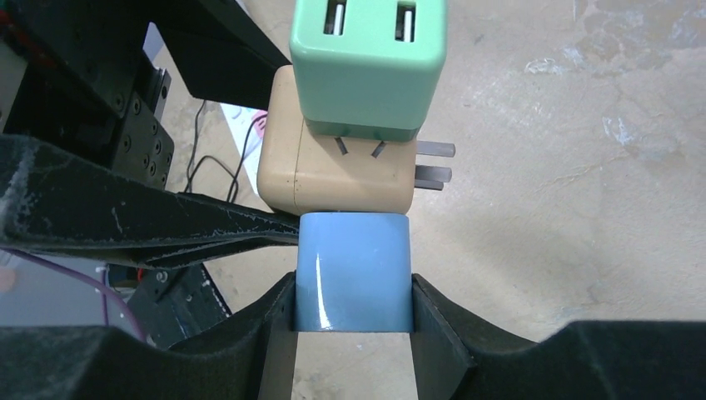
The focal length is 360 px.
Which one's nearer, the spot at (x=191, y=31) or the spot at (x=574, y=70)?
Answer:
the spot at (x=191, y=31)
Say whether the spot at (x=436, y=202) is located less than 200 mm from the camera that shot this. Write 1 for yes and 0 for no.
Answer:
0
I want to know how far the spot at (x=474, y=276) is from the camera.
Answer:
281 mm
